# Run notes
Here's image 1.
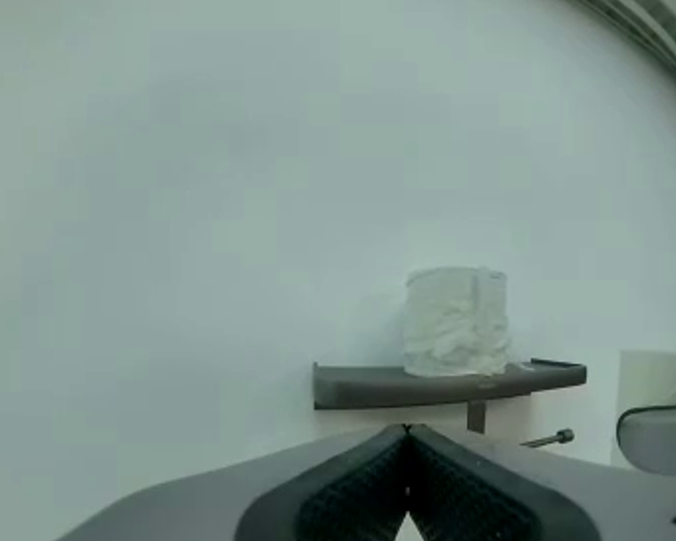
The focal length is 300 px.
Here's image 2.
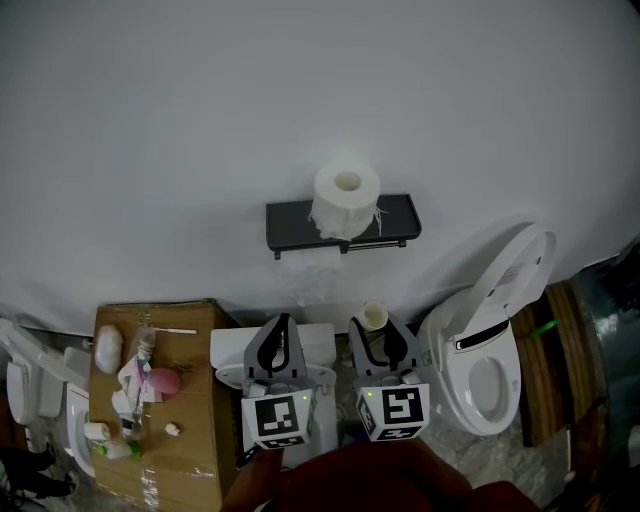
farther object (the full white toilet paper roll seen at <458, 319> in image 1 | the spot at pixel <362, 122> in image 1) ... the spot at pixel <362, 122> in image 1
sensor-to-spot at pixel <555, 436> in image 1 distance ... 26 cm
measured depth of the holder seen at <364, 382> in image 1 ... 22 cm
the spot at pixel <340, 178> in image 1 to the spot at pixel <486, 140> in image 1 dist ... 27 cm
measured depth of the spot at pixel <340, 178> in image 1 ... 38 cm
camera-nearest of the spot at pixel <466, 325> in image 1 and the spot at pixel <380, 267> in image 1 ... the spot at pixel <466, 325> in image 1
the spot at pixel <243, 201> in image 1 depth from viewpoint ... 36 cm
